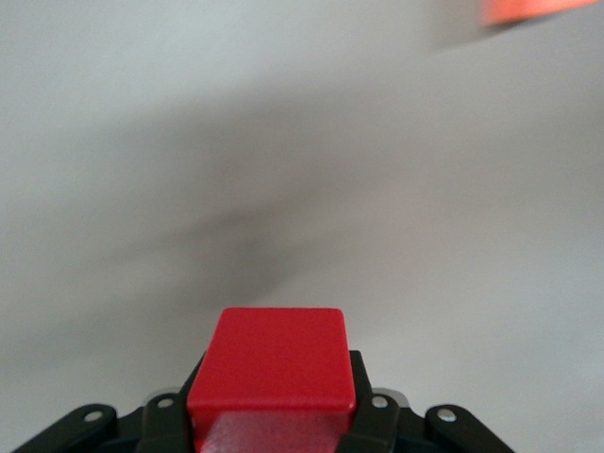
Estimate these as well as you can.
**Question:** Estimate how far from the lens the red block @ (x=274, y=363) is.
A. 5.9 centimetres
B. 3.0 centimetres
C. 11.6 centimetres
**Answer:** C

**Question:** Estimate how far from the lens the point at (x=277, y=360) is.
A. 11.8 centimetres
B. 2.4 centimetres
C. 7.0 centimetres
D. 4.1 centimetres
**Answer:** A

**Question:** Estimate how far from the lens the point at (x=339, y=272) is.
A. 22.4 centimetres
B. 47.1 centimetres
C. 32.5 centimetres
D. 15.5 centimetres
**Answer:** C

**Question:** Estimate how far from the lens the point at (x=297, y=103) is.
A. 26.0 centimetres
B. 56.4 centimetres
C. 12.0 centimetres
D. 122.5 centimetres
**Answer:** A

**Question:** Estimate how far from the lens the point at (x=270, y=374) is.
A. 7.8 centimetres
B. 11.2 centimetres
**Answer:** B

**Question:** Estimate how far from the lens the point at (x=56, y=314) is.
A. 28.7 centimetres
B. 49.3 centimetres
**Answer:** A

